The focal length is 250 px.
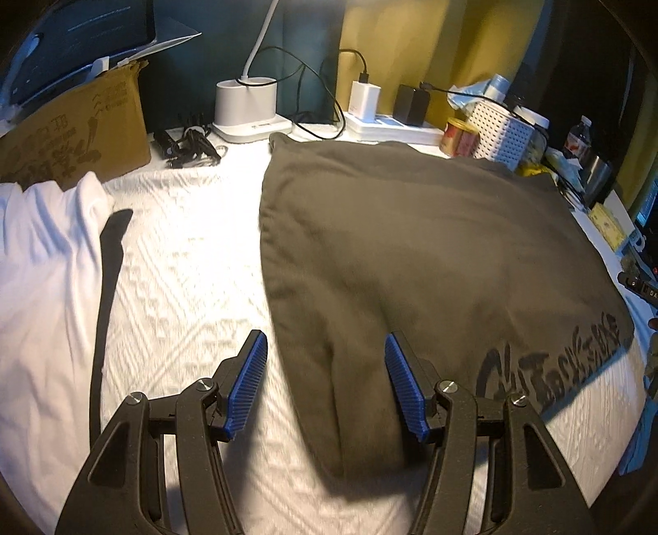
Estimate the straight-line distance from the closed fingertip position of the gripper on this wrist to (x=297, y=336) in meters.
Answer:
0.016

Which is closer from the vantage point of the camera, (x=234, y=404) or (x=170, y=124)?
(x=234, y=404)

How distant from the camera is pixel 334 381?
110 millimetres

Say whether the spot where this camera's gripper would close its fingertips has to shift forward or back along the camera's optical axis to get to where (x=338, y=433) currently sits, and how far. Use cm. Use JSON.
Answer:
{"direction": "back", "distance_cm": 3.3}

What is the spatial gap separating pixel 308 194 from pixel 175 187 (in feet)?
0.429

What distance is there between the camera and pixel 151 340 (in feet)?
0.375

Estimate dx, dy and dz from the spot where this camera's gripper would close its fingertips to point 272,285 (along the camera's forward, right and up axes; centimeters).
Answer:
(1.2, -3.1, 2.7)

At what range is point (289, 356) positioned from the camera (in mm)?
119

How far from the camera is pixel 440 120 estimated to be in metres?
0.376

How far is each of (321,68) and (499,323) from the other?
15.35 inches

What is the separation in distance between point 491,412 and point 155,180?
292mm

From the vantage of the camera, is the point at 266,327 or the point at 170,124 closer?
the point at 266,327

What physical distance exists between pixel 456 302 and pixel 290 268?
4.04 inches

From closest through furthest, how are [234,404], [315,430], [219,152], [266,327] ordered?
[234,404] < [315,430] < [266,327] < [219,152]

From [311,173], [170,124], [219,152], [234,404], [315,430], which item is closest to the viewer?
[234,404]

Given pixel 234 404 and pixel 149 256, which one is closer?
pixel 234 404

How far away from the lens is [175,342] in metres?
0.117

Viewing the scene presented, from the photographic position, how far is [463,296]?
14.2cm

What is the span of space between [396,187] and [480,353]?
0.174 m

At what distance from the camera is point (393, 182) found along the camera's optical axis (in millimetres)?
244

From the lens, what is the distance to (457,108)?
1.083 feet

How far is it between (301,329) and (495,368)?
120 mm

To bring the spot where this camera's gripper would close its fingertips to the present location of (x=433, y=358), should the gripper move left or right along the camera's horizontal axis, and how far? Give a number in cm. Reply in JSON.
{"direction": "right", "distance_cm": 5.6}

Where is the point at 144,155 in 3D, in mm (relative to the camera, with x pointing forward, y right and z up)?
(215, -215, 136)

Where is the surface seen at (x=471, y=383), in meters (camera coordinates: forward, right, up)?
(0.113, 0.079, -0.062)

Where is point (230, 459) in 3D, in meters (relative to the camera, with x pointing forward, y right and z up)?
(0.086, -0.044, -0.087)

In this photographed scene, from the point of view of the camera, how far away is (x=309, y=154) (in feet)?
0.777
